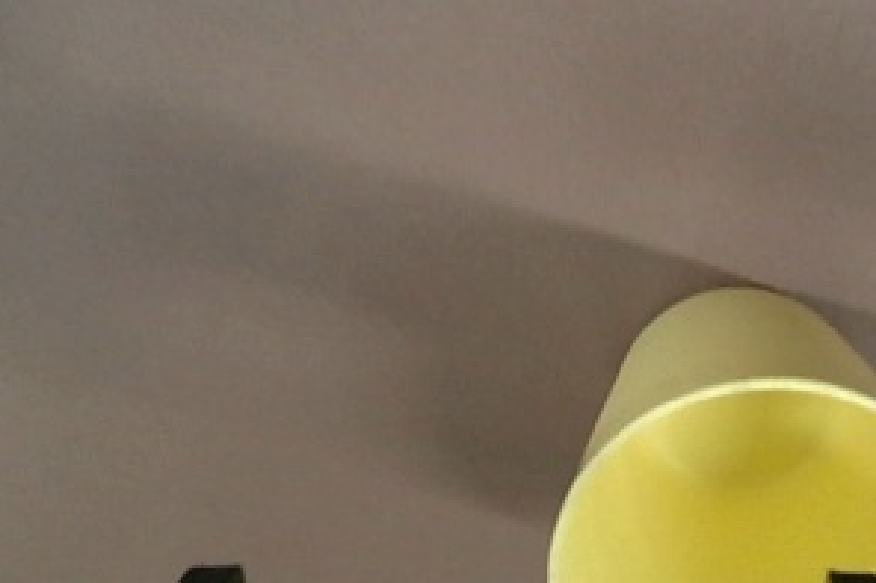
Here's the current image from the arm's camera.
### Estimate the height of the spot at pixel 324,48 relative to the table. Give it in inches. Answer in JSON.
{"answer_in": 0.0}

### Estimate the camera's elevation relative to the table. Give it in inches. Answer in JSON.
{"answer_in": 10.0}

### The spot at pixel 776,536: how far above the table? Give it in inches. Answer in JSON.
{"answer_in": 0.9}

